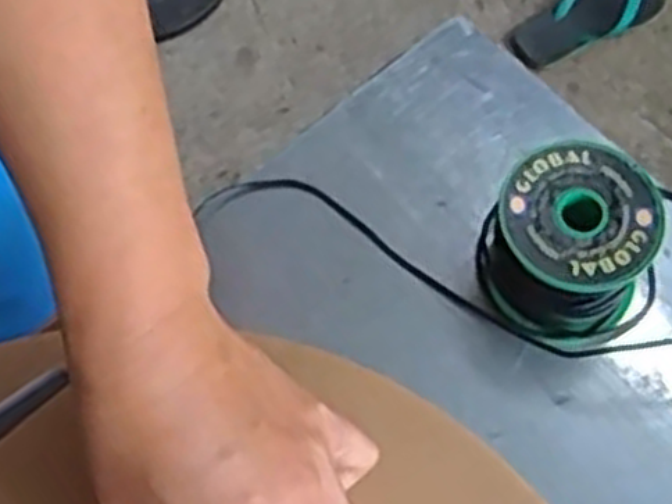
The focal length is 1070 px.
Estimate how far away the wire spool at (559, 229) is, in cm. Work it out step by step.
Endpoints: (570, 141), (570, 340)
Physical span ≈ 9.0 cm
Span in pixels = 340 − 141 = 199 px
Distance from the camera = focal length × physical span ÷ span in pixels = 1070 × 9.0 ÷ 199 = 48.4 cm
